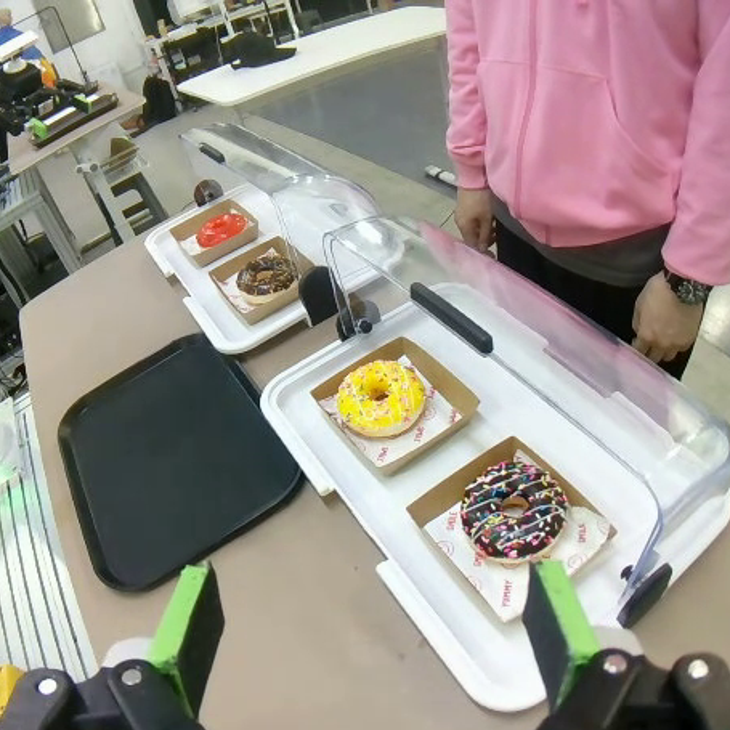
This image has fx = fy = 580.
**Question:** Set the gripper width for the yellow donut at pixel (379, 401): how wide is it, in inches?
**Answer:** Somewhere near 3.6in.

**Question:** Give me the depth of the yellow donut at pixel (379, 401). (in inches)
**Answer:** That's 24.2in.

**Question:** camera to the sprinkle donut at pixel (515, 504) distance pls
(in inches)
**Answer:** The depth is 18.8in.

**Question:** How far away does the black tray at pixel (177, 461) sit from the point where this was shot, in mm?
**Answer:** Roughly 662mm.

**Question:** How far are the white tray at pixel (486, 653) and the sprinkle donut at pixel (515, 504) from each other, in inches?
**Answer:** My estimate is 5.1in.

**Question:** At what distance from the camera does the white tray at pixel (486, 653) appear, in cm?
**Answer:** 43.1cm, roughly.

